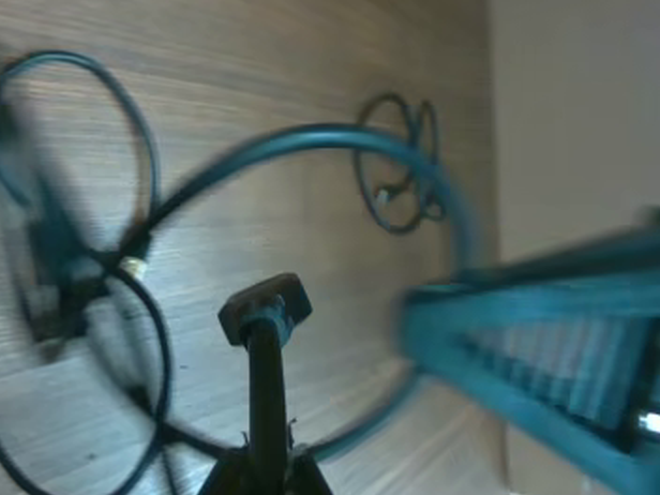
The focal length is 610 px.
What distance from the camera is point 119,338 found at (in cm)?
36.0

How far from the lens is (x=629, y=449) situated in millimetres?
146

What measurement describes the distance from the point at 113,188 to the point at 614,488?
0.304m

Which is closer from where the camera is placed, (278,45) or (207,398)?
(207,398)

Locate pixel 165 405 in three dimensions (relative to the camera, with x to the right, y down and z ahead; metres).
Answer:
(-0.109, 0.105, 0.390)

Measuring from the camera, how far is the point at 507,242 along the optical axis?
898 mm

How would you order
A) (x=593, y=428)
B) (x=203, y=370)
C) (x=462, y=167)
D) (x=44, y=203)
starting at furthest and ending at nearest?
(x=462, y=167) > (x=203, y=370) > (x=44, y=203) > (x=593, y=428)

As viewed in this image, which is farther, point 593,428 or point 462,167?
point 462,167

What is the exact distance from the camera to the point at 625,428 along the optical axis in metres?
0.146

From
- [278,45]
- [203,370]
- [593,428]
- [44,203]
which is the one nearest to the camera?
[593,428]

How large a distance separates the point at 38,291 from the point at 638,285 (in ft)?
0.946

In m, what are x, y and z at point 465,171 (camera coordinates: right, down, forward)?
(0.172, -0.097, 0.805)

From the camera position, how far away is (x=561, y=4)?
836 mm

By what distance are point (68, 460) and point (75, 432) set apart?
0.053 ft

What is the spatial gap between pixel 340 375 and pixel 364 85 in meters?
0.279

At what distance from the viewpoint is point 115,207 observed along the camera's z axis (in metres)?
0.360

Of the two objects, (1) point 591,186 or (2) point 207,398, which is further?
(1) point 591,186

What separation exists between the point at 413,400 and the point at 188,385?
1.130 feet

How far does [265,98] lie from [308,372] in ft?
0.757

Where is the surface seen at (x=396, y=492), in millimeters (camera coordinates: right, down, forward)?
(69, 261, 650)

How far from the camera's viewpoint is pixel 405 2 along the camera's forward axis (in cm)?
67.4

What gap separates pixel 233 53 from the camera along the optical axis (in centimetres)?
44.8

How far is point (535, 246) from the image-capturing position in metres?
0.877
